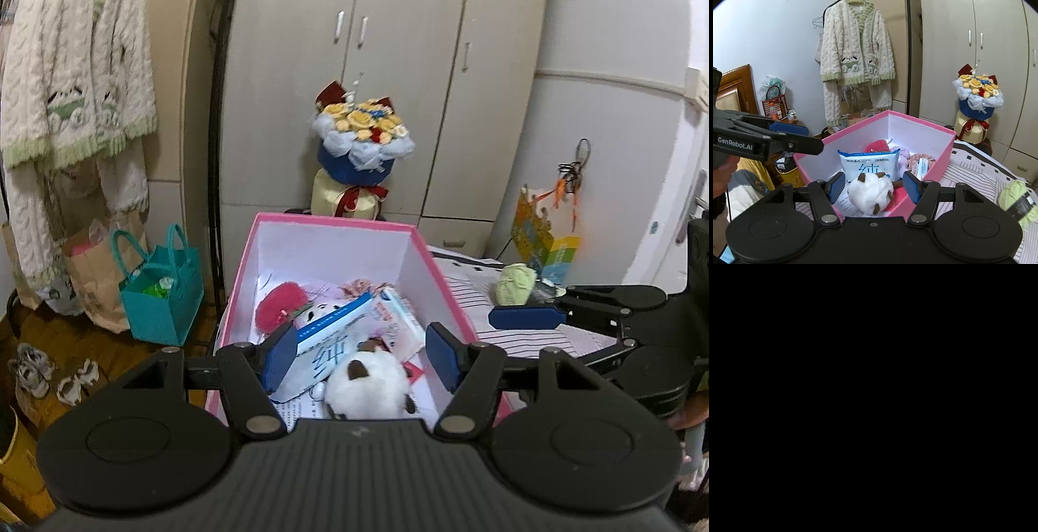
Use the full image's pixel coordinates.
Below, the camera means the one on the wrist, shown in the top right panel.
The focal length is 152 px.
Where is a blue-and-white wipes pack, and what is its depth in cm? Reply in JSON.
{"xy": [869, 167], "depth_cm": 29.4}
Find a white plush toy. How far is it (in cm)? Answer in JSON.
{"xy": [870, 192], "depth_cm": 24.6}
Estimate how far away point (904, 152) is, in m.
0.367
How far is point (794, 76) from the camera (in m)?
1.231
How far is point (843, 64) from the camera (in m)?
0.890
